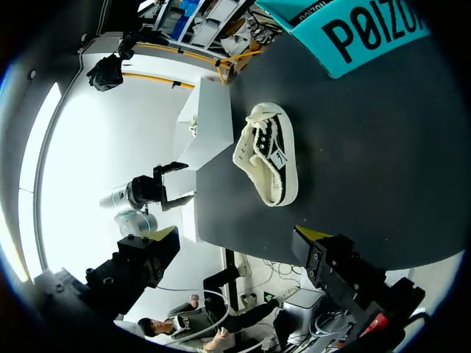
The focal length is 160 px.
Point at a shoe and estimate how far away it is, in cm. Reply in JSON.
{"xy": [268, 153], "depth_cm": 29.6}
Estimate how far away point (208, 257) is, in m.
1.67
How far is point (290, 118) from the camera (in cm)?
33.9
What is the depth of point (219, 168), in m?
0.61
